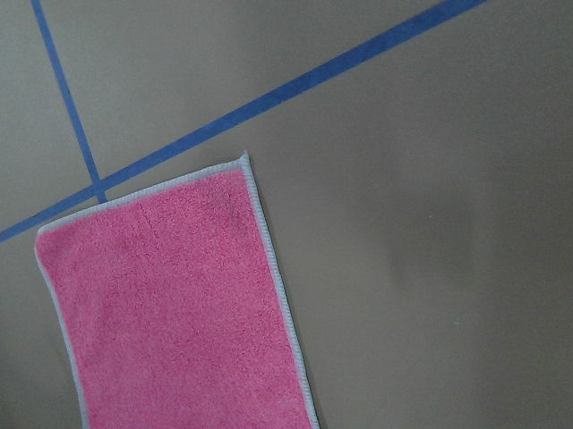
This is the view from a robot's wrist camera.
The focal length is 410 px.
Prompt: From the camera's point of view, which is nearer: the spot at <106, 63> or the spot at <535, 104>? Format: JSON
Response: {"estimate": "spot at <535, 104>"}

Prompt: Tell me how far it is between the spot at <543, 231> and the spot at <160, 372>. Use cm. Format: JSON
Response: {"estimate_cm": 29.8}

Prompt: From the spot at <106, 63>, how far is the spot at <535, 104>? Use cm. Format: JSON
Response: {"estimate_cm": 30.2}

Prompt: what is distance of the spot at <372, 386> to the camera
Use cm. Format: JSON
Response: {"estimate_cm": 26.6}

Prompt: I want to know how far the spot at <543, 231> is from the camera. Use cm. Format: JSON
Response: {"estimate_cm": 21.2}

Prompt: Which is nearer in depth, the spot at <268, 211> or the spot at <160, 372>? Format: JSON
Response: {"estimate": "spot at <268, 211>"}

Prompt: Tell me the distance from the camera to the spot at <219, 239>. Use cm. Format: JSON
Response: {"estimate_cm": 30.1}

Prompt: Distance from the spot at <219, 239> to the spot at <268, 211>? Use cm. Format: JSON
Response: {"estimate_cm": 4.5}

